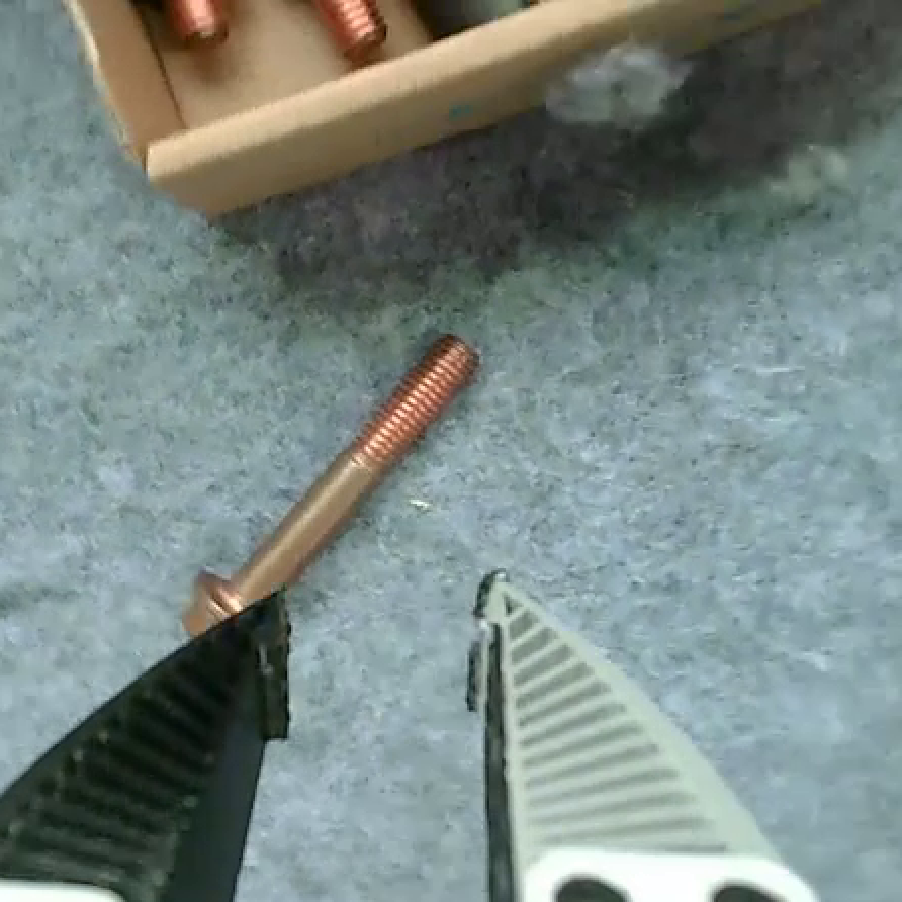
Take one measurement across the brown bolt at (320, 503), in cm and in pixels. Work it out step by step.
True size: about 7.8 cm
Endpoints: (191, 631), (475, 352)
Apparent size = sqrt((475 - 191)^2 + (631 - 352)^2) = 398 px
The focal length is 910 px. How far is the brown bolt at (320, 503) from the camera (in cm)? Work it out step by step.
Distance from the camera = focal length * true size / apparent size = 910 * 7.8 / 398 = 17.8 cm
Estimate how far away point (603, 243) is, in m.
0.170
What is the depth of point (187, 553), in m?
0.183
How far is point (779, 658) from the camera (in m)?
0.182
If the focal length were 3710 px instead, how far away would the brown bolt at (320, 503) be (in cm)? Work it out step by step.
Distance from the camera = focal length * true size / apparent size = 3710 * 7.8 / 398 = 72.7 cm
